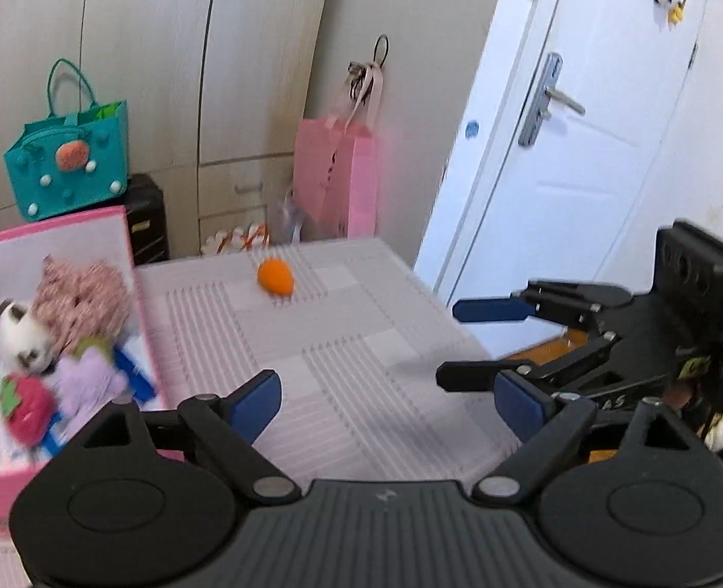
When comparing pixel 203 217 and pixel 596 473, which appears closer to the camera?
pixel 596 473

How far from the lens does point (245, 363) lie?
381 millimetres

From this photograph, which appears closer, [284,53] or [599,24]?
[599,24]

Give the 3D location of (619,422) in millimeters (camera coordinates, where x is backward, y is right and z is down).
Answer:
(-78, 65, 33)

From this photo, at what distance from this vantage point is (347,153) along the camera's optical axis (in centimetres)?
83.8

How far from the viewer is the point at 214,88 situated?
3.012ft

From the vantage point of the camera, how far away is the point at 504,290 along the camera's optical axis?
1073mm

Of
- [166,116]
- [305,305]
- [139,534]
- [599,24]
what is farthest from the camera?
[166,116]

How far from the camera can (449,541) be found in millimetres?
45

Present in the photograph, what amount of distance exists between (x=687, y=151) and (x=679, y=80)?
27.8cm

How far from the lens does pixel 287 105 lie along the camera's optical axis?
1.090 m

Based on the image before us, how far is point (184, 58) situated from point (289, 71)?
1.099ft

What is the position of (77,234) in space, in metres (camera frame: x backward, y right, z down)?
(-0.334, -0.313, -0.063)

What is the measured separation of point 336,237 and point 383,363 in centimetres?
56.9

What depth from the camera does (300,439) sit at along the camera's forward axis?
330 mm

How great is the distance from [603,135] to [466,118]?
0.508 meters

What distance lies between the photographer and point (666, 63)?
732 mm

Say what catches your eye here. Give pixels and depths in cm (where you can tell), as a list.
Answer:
- pink box (137, 287)
- orange toy (276, 277): 45.6 cm
